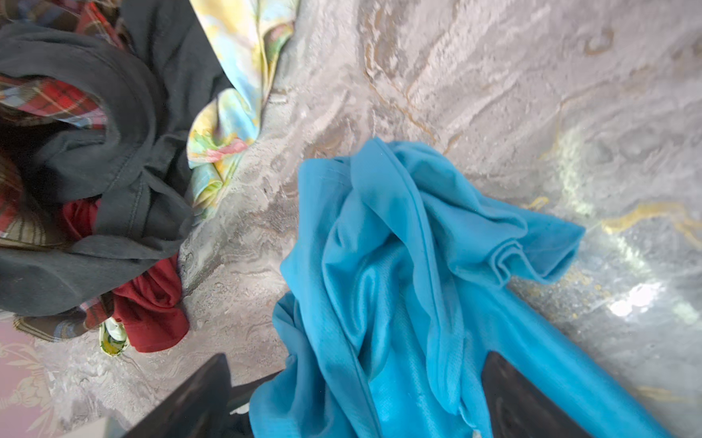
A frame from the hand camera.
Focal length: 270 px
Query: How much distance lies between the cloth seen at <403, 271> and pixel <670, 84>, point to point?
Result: My estimate is 6.5 inches.
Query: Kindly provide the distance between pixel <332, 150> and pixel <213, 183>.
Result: approx 5.6 inches
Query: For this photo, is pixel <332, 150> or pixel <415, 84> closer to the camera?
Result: I'd say pixel <415, 84>.
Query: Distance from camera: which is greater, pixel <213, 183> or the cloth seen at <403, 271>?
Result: Pixel <213, 183> is deeper.
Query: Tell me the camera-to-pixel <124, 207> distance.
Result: Close to 11.0 inches.
